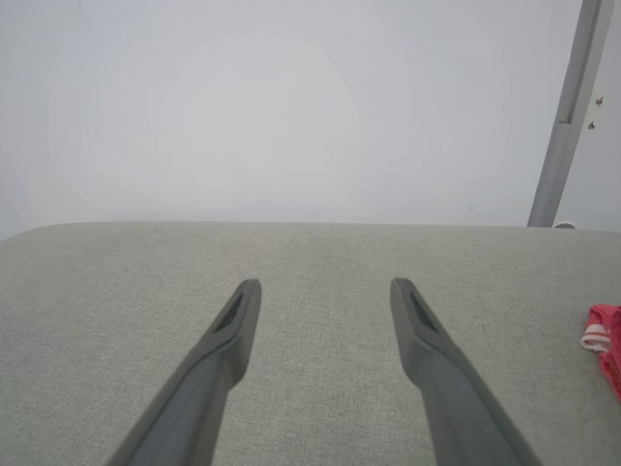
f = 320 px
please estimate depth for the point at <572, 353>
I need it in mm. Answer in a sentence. As far as I can tell, the point at <572, 353> is 234 mm from the camera.
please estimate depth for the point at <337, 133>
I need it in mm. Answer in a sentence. As far as I can tell, the point at <337, 133> is 593 mm from the camera.
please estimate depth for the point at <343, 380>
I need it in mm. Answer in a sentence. As far as I can tell, the point at <343, 380> is 235 mm from the camera.
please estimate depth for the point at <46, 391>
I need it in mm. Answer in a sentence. As far as I can tell, the point at <46, 391> is 261 mm from the camera.
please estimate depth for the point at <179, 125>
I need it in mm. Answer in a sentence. As far as I can tell, the point at <179, 125> is 634 mm from the camera.
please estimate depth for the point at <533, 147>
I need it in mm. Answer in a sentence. As far as I can tell, the point at <533, 147> is 534 mm from the camera.
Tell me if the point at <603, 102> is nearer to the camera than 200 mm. no
